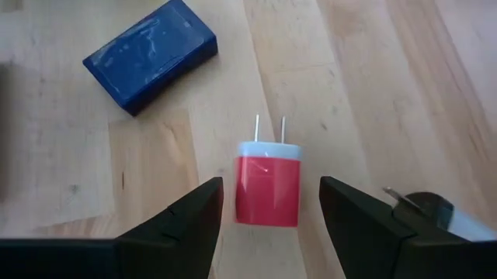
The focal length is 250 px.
[INFO] the dark blue block horizontal offset from tool tip: left: 60 millimetres
[INFO] the pink-red charger plug observed depth: 100 millimetres
[INFO] gripper-frame vertical shift to the dark blue block: up: 54 millimetres
[INFO] lateral correction for the pink-red charger plug: left: 3 millimetres
